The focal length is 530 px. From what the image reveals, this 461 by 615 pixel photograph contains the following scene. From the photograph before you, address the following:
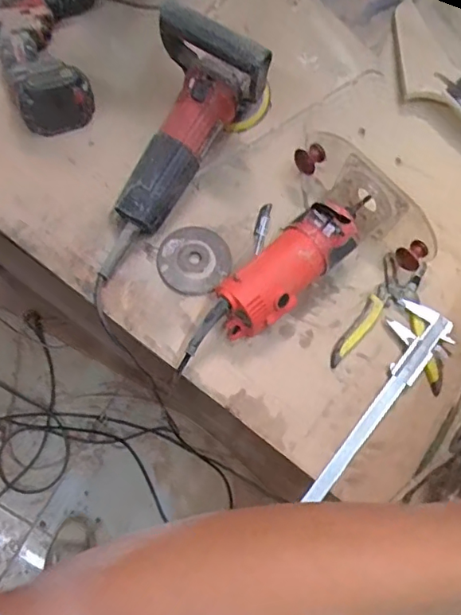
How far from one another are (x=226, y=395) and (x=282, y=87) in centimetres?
42.1

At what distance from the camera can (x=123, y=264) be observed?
2.067 ft

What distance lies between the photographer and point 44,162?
26.21 inches

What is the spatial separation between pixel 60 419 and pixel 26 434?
0.265 ft

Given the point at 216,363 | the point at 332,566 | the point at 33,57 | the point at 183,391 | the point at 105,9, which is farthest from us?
the point at 183,391

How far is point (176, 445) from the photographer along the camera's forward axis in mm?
1242

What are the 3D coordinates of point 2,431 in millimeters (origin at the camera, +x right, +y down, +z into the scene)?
(-523, 285, 1187)

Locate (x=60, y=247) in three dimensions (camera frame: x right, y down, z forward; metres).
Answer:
(-0.206, -0.071, 0.640)

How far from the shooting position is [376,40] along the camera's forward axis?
0.772m

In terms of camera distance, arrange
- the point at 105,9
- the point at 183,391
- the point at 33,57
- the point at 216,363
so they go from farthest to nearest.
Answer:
the point at 183,391 → the point at 105,9 → the point at 33,57 → the point at 216,363

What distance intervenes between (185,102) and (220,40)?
95mm

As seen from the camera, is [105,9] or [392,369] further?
[105,9]

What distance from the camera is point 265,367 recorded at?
0.609 metres

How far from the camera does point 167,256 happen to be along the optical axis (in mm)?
638

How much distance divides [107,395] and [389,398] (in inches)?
32.36

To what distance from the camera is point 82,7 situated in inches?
28.67

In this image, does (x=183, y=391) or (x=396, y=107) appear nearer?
(x=396, y=107)

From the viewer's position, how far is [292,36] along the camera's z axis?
30.06 inches

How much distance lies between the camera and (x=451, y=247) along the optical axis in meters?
0.670

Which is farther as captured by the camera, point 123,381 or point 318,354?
point 123,381

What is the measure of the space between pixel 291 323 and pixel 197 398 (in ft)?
2.004

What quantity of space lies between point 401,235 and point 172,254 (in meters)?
0.279

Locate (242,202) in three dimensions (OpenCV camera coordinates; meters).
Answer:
(0.015, -0.132, 0.682)
